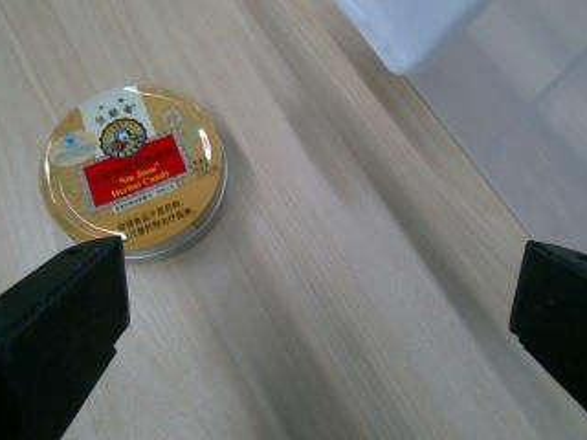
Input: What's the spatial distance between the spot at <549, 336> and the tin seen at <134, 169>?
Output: 13.9 cm
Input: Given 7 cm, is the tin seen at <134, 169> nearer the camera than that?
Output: no
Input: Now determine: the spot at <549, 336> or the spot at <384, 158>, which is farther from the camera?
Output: the spot at <384, 158>
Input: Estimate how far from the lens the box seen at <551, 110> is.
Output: 19.1 cm
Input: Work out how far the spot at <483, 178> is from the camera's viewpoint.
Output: 17.9 cm
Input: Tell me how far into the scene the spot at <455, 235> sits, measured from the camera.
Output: 17.1 cm
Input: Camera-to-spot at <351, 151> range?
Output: 18.0 cm
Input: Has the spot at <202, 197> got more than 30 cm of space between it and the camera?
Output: no
